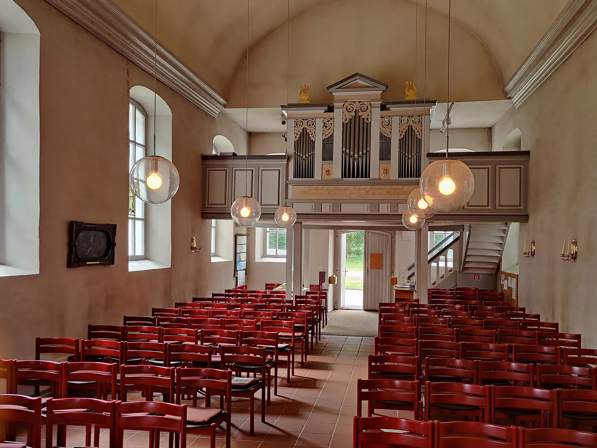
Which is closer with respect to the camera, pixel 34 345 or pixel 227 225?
pixel 34 345

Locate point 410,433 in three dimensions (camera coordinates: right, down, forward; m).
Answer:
(1.05, 1.95, 4.60)

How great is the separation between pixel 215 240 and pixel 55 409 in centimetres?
1106

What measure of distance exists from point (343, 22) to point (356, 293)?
9.43 meters

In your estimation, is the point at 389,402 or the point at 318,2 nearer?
the point at 389,402

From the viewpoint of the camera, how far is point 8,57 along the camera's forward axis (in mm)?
6795

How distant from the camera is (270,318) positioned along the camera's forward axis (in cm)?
825

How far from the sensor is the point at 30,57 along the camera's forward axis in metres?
6.80

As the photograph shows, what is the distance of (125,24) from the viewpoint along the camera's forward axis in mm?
8433

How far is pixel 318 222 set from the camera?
12.3 meters

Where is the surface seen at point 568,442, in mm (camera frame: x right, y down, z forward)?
(1735, 1399, 3155)

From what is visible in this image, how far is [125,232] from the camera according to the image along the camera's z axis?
8941 millimetres

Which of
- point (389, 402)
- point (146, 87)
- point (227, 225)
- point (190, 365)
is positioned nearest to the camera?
point (389, 402)

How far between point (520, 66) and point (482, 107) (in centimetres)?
269

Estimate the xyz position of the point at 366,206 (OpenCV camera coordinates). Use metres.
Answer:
(1.59, -0.41, 11.64)

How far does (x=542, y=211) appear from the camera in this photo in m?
9.81

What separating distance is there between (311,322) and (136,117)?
18.1 ft

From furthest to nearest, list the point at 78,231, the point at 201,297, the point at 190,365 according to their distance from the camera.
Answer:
the point at 201,297
the point at 78,231
the point at 190,365

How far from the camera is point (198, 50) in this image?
1117 centimetres

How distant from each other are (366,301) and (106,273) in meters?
10.3

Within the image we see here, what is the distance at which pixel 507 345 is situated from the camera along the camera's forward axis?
5790mm

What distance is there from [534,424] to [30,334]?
6088 mm
